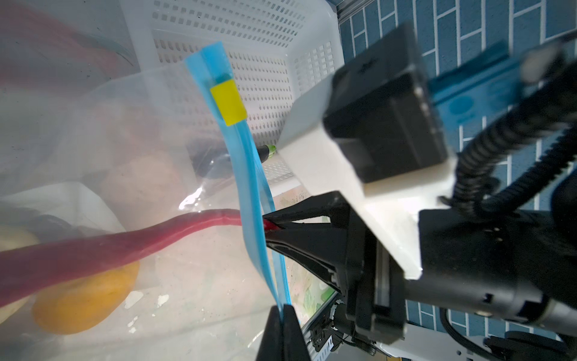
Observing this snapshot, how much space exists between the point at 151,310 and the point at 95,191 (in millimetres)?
156

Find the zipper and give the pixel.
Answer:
(249, 174)

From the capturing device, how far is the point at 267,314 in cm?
39.9

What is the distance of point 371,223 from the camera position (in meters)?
0.072

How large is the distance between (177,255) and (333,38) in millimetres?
446

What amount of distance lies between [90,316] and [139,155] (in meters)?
0.176

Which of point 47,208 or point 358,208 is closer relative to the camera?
point 358,208

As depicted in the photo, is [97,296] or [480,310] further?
[97,296]

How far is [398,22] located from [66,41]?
2.261 feet

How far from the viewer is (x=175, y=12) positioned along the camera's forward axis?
25.8cm

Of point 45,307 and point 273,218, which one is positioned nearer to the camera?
point 273,218

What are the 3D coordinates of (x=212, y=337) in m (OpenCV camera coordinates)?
(-0.109, 0.209, 0.325)

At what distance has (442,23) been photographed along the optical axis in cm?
48.5

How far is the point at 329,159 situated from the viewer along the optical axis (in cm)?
6.0

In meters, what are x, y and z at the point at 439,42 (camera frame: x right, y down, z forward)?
(0.390, -0.354, 0.497)

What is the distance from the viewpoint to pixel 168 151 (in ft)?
0.913

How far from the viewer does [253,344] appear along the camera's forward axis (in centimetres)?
37.9

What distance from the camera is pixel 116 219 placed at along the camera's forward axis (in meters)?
0.240
